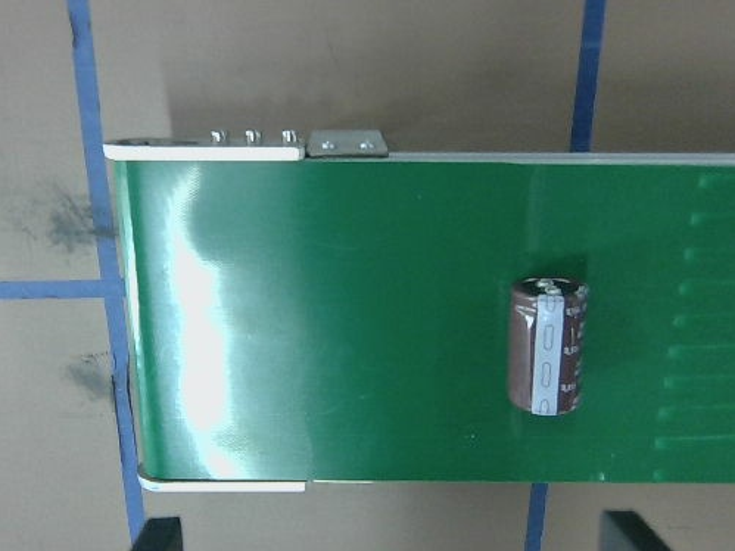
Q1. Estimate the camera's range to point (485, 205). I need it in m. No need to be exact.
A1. Point (485, 205) sits about 0.29 m away.

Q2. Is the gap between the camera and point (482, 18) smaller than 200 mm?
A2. no

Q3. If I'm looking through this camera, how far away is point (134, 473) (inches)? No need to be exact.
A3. That's 16 in.

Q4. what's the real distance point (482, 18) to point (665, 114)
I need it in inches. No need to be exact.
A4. That's roughly 4 in.

